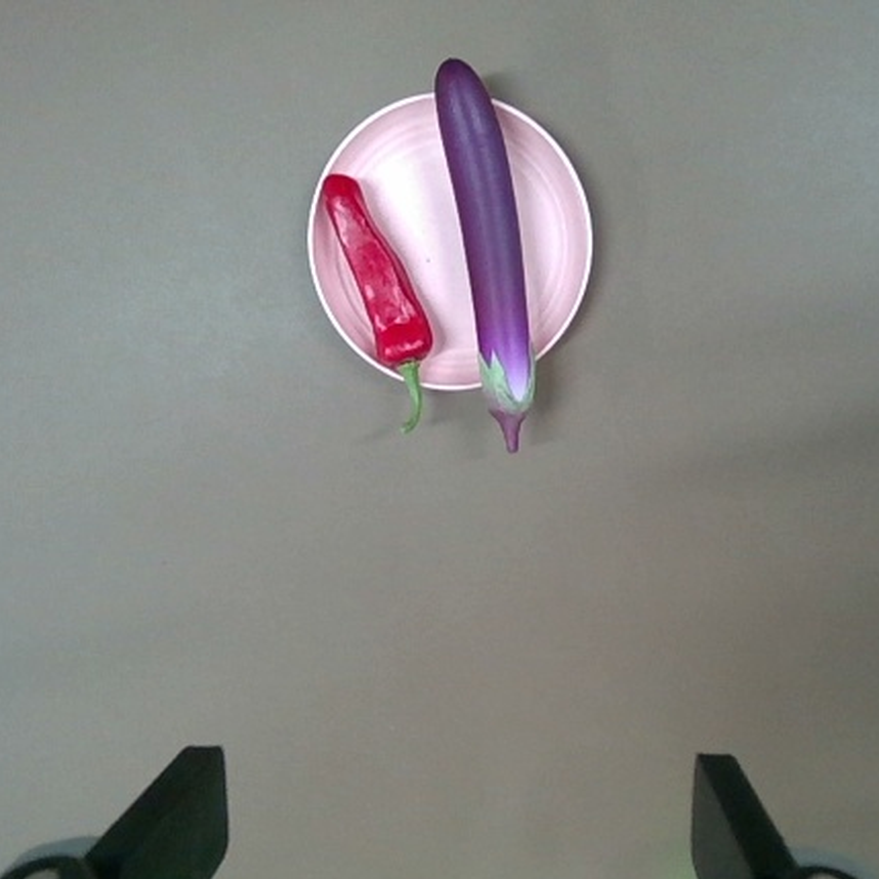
If you pan a magnifier downward starting at the photo's top edge, which of the purple eggplant or the red chili pepper at x=396, y=316 does it pass over first?
the purple eggplant

If objects in the photo were listed from top to bottom, which of the purple eggplant or the red chili pepper at x=396, y=316 would come earlier?
the purple eggplant

